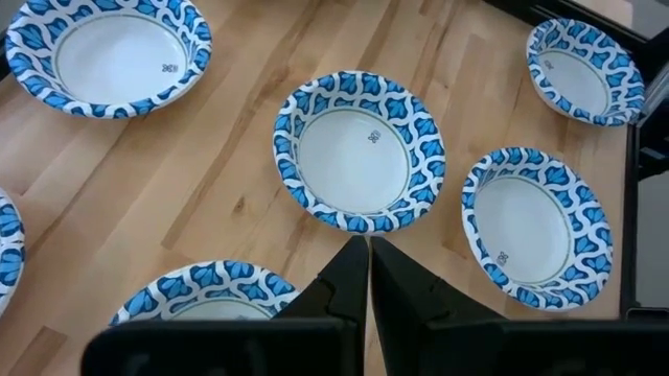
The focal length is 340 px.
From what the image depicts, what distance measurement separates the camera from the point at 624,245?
1.406 feet

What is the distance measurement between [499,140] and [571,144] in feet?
0.382

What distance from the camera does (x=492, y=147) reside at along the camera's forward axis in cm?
44.2

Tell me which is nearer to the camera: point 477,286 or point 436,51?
point 477,286

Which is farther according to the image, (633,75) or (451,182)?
(633,75)

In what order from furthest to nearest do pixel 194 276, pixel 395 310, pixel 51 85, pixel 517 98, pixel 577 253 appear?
pixel 517 98 → pixel 577 253 → pixel 51 85 → pixel 194 276 → pixel 395 310

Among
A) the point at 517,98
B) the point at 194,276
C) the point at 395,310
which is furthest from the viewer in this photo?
the point at 517,98

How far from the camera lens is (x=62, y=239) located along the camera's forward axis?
0.304 meters

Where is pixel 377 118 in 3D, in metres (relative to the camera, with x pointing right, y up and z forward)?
(0.048, 0.086, 0.402)

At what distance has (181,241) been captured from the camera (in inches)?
12.79

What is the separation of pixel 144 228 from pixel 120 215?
1.02 inches

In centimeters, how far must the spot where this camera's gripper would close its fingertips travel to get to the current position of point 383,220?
21.7

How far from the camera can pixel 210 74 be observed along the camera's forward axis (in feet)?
1.296

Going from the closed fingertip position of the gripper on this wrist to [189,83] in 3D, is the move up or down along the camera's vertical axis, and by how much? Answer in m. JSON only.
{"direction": "up", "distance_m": 0.127}

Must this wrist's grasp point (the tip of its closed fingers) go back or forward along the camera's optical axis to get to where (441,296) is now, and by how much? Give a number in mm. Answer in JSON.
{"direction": "back", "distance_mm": 44}

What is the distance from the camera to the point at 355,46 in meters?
0.456

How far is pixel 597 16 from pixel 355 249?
70.6 cm

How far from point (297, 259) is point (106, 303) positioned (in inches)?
6.77

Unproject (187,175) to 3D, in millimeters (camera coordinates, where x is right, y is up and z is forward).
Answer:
(-154, 16, 348)

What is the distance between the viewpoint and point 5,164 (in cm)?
31.6

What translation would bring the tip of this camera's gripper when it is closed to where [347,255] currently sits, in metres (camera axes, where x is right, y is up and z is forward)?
(-0.007, 0.002, -0.021)

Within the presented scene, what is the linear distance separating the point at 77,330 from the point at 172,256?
0.303 ft

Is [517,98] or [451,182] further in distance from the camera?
[517,98]

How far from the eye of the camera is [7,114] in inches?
13.07

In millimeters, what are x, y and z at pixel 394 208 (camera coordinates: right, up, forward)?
(59, -18, 351)

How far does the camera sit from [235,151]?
0.368 metres

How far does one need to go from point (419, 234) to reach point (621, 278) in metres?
0.265
